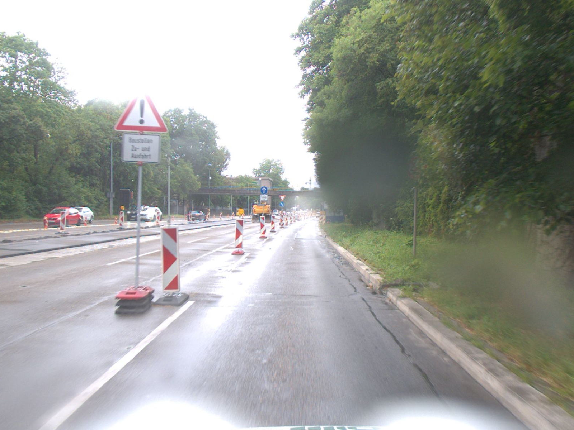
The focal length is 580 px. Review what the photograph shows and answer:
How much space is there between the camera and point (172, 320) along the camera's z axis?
821cm

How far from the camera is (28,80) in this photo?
54.2m

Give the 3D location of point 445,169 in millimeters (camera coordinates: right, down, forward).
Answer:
(2276, -622, 8231)

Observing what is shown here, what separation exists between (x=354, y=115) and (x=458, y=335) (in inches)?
1167

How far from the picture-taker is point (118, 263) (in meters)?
16.5

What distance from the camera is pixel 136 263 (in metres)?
16.8

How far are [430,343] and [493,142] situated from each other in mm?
2972

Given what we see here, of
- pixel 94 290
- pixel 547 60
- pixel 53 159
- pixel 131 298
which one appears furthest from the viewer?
pixel 53 159

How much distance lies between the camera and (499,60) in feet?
18.9

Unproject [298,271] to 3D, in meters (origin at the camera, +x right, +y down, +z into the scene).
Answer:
(0.30, 1.40, 15.09)

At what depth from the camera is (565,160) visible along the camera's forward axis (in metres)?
6.94

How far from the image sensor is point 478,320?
7210 millimetres

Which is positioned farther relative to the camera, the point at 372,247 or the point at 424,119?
the point at 372,247

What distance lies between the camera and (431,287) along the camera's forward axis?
973 cm

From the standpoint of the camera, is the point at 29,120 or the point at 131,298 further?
the point at 29,120

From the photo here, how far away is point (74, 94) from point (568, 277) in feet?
184

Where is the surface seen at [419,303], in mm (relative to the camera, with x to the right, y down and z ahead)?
(2067, 1311, 8975)

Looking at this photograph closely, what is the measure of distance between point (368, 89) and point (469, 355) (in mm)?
26881

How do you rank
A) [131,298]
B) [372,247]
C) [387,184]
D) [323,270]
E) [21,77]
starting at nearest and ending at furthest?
1. [131,298]
2. [323,270]
3. [372,247]
4. [387,184]
5. [21,77]

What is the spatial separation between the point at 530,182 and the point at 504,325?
229 cm

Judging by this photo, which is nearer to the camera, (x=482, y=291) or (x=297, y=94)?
(x=482, y=291)

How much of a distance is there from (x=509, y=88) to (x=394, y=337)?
316cm

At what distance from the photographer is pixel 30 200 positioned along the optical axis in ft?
182
